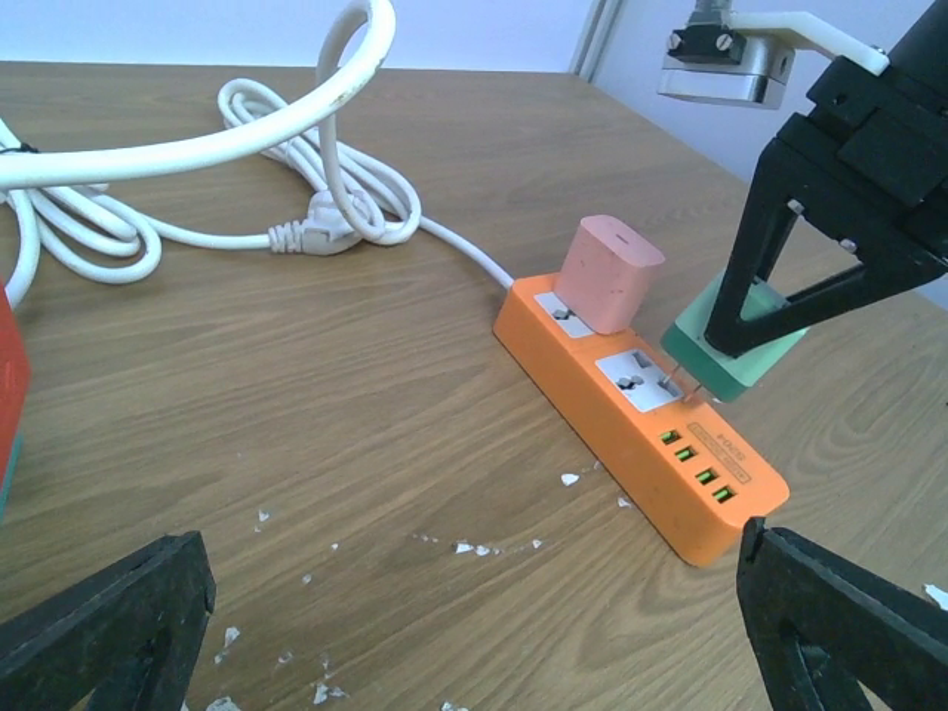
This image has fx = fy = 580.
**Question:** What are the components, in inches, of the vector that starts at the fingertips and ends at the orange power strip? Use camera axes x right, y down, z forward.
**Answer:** 2.8, -0.5, 6.3

